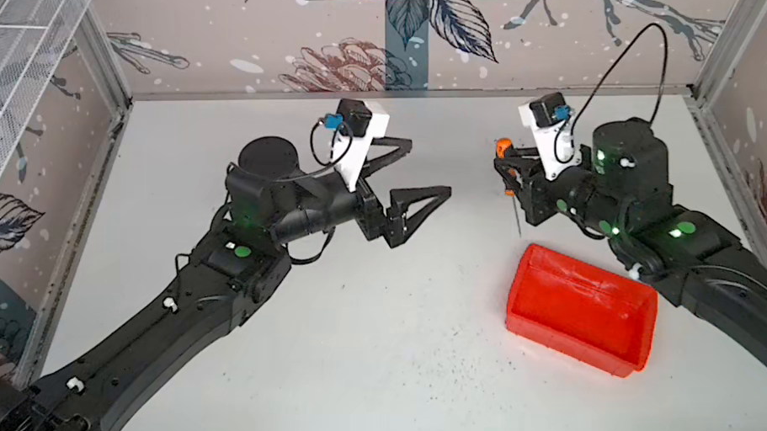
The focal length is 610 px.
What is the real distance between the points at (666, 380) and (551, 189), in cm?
39.9
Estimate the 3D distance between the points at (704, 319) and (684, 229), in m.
0.08
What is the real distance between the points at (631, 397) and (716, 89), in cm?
67.9
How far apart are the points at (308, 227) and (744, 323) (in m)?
0.41
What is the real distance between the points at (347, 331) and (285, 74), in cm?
55.0
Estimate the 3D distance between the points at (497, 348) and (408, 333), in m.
0.13
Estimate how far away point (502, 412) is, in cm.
84.7
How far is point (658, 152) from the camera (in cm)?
58.0
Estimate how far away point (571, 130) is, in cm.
67.2
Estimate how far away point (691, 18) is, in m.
1.15
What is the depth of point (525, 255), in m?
0.94
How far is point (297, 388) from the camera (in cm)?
89.0
